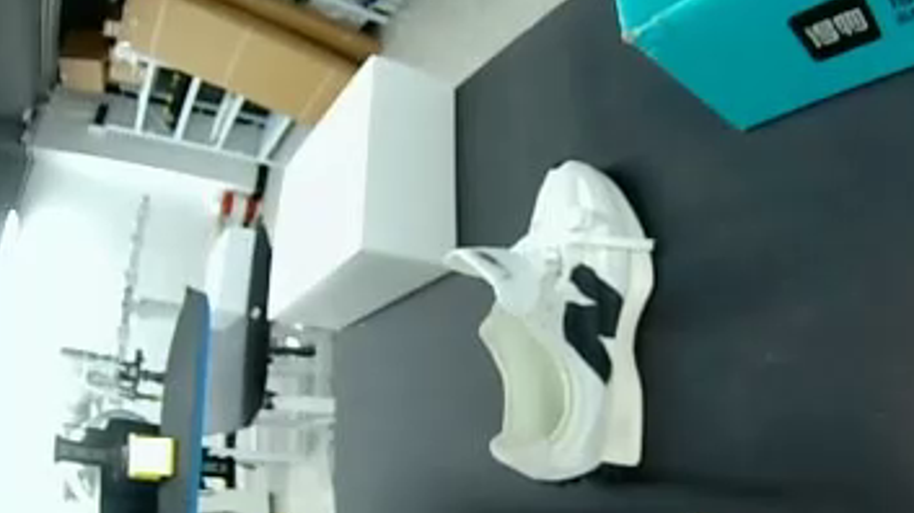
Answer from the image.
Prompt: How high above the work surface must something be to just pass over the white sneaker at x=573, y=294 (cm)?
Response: 13.7 cm

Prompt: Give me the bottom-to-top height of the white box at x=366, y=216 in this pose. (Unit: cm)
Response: 14.7 cm

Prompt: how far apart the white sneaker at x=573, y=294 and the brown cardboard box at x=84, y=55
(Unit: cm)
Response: 513.9 cm

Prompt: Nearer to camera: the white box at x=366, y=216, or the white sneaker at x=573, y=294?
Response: the white sneaker

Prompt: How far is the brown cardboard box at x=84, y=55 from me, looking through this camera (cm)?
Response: 324.4 cm

